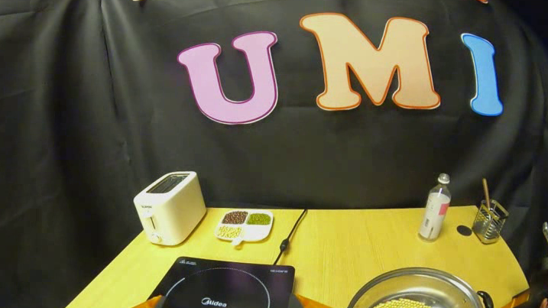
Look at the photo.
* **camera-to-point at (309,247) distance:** 53.8 cm
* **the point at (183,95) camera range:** 68.5 cm
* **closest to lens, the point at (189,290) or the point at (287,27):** the point at (189,290)
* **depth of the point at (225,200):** 74.9 cm
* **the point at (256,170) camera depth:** 71.2 cm
